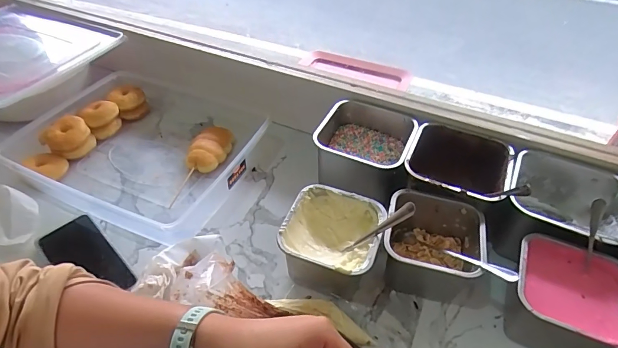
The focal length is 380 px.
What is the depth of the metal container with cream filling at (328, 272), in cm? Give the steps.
Edges: (344, 190), (315, 290)
True span ≈ 13.7 cm
Span in pixels = √((344 - 315)² + (290 - 190)²) = 104 px
Depth = focal length · true span / span in pixels = 380 · 13.7 / 104 = 50.1 cm
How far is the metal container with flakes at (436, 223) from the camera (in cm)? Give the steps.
Edges: (436, 196), (436, 301)
True span ≈ 13.8 cm
Span in pixels = 301 - 196 = 105 px
Depth = focal length · true span / span in pixels = 380 · 13.8 / 105 = 49.9 cm
